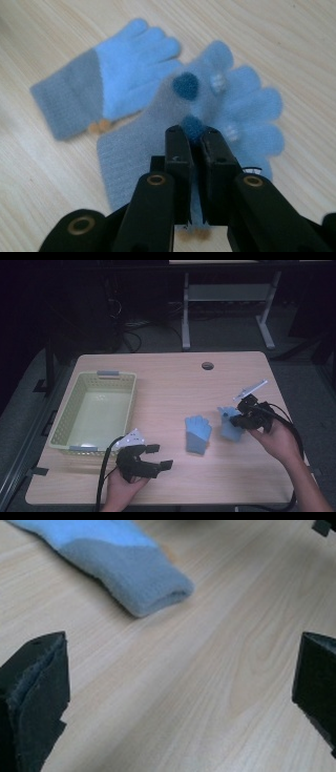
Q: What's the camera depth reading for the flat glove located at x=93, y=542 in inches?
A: 8.0 inches.
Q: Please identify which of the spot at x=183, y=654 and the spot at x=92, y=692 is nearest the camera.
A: The spot at x=92, y=692.
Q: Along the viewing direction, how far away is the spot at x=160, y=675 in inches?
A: 7.1 inches.
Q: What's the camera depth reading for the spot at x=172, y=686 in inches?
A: 7.0 inches.
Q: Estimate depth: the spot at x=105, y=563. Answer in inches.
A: 7.5 inches.
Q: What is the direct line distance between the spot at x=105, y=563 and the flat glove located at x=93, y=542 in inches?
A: 0.9 inches.
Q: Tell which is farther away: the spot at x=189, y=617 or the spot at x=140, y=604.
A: The spot at x=189, y=617.
